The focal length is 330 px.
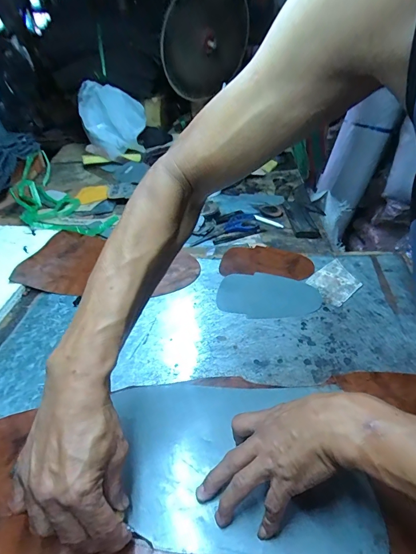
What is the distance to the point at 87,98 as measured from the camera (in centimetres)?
112.1

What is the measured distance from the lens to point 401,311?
493 mm

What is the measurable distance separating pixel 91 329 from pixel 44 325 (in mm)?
287

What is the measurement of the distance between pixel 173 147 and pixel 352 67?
180mm

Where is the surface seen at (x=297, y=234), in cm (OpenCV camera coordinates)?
(20.0, -9.4, 73.5)

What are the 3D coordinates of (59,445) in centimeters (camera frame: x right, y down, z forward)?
(-11.4, 13.0, 25.2)

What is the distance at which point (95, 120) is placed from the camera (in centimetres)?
112.4

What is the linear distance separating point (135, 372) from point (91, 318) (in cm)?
17.9

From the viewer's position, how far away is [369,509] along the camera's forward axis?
0.305 metres

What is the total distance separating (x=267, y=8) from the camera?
50.54 inches

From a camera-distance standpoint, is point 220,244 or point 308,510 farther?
point 220,244

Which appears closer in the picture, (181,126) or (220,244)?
(220,244)

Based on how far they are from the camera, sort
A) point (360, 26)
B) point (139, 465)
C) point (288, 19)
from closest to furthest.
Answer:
point (360, 26) → point (288, 19) → point (139, 465)

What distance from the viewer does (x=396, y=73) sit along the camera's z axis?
215mm

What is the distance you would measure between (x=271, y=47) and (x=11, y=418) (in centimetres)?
46.5

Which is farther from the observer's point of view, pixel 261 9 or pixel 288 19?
pixel 261 9

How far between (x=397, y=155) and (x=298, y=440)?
77.80 inches

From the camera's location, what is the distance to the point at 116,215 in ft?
2.748

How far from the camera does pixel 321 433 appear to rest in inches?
10.22

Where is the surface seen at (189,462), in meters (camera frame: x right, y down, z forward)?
(-0.020, 0.197, 0.347)

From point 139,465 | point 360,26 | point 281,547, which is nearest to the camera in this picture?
point 360,26

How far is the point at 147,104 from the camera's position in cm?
118.5

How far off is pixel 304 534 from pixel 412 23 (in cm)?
39.4
